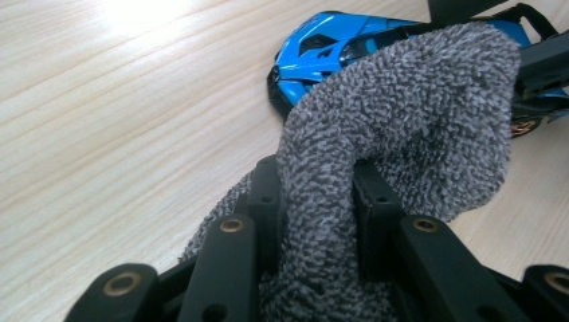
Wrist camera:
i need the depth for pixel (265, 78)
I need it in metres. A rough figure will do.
Somewhere near 0.15 m.
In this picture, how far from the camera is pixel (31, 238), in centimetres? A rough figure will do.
Maybe 11 cm.
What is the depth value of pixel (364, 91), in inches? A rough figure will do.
Approximately 3 in.
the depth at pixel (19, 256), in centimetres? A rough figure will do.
It's 10 cm away.
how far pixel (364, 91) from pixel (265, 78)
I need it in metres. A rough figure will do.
About 0.09 m apart.
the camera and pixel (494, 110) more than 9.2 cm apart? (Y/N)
N
